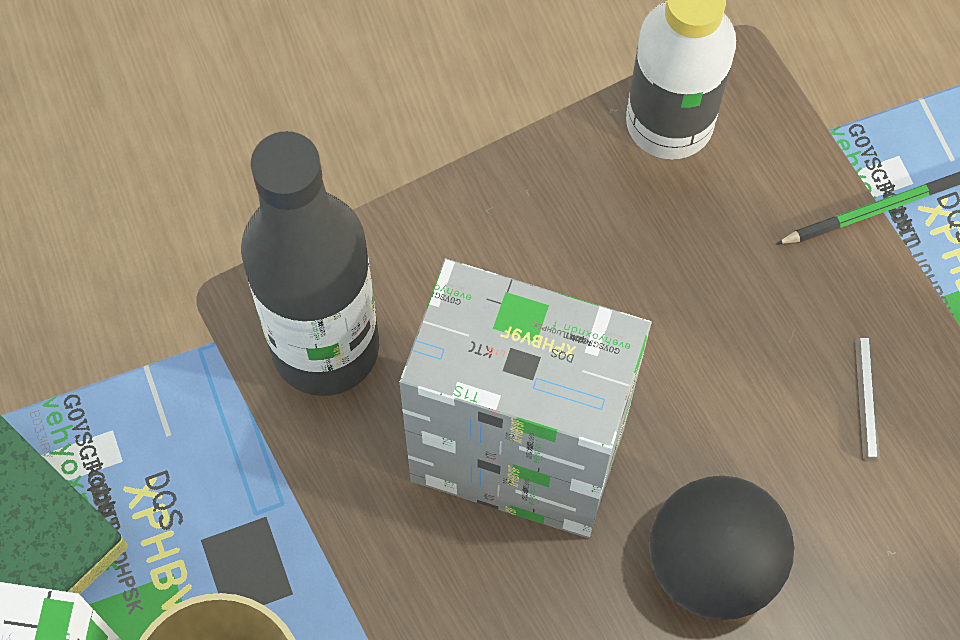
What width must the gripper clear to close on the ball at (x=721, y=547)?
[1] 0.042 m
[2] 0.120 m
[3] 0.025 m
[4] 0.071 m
[4] 0.071 m
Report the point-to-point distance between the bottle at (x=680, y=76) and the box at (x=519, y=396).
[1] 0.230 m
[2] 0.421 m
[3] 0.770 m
[1] 0.230 m
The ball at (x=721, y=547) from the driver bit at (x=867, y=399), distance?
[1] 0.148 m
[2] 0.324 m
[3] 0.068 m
[1] 0.148 m
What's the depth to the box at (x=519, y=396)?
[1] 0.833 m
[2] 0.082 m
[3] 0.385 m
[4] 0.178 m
[1] 0.833 m
